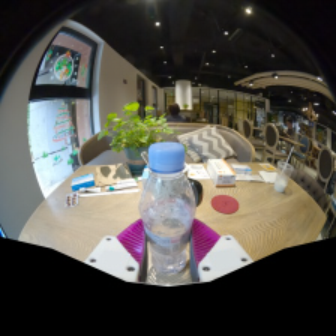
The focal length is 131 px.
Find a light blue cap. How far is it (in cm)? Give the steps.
Position in the image: (167, 156)
Edge pixels: (149, 157), (183, 157)
Size in pixels = 183 − 149 = 34 px
Real size ≈ 2.4 cm
Depth = focal length × real size ÷ size in pixels = 131 × 2.4 ÷ 34 = 9.2 cm
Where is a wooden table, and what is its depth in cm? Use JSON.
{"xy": [90, 218], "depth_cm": 29.3}
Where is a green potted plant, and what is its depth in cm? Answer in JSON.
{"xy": [138, 132], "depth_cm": 47.6}
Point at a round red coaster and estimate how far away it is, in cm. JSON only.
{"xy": [224, 203], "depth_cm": 35.9}
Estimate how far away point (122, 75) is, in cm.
209.0
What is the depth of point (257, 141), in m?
2.71
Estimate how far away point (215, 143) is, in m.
1.28
